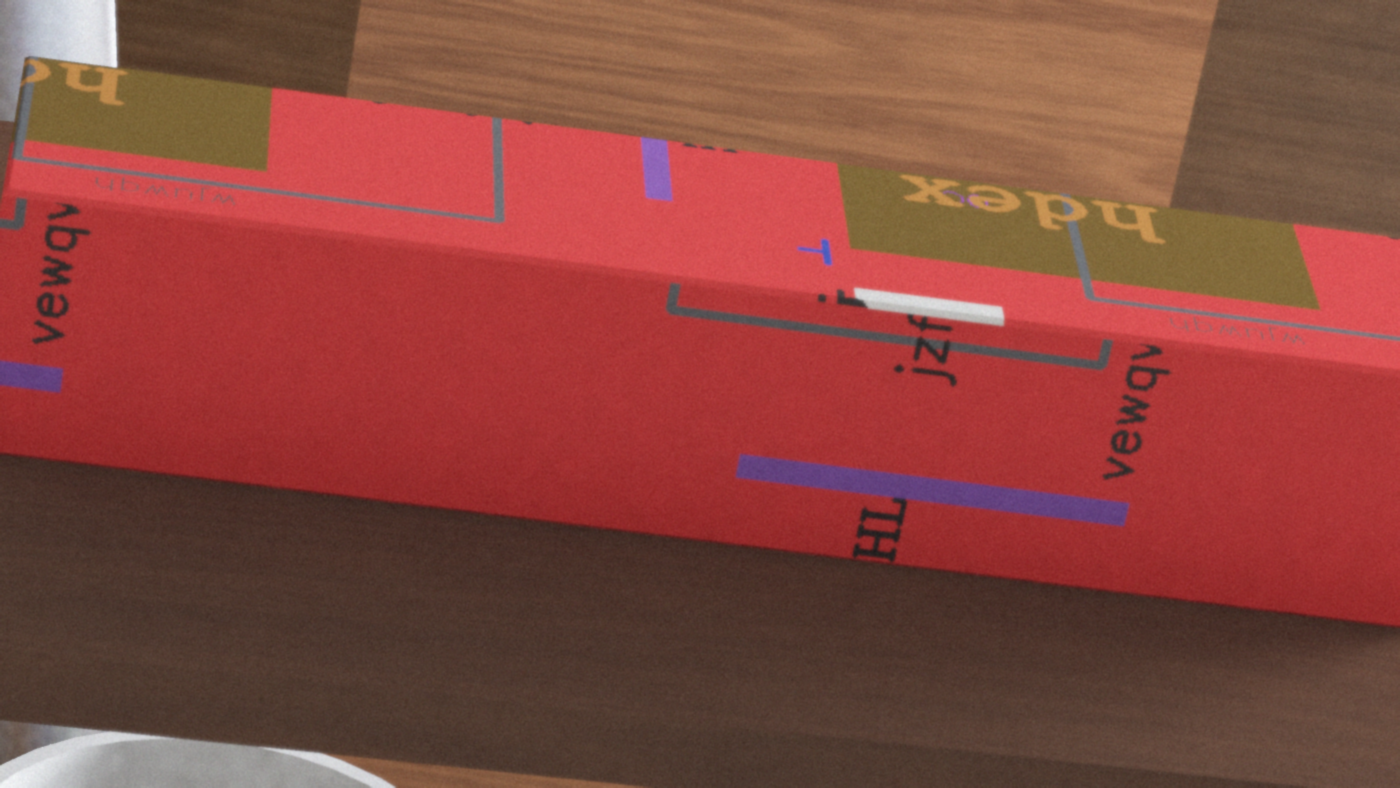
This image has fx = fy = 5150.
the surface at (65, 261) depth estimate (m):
0.696
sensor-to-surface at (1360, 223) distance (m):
4.092
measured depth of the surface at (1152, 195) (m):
2.395
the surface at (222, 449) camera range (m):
0.711
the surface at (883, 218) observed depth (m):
0.729
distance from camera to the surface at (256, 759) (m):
0.819
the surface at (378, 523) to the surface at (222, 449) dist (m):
0.024
